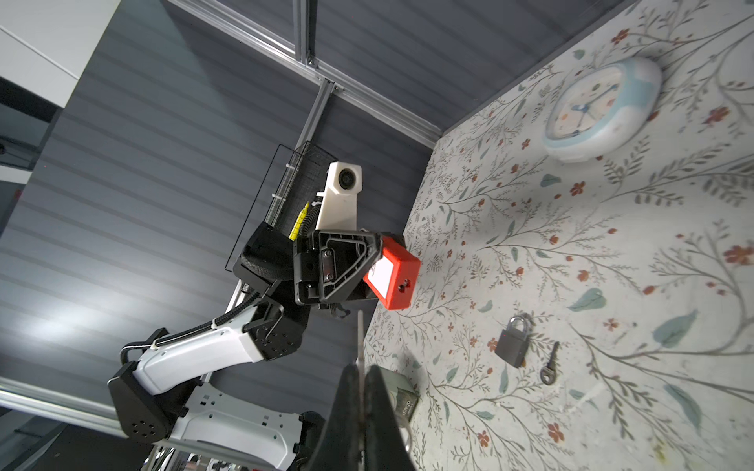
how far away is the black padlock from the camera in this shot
29.5 cm.

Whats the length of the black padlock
5.2 cm.

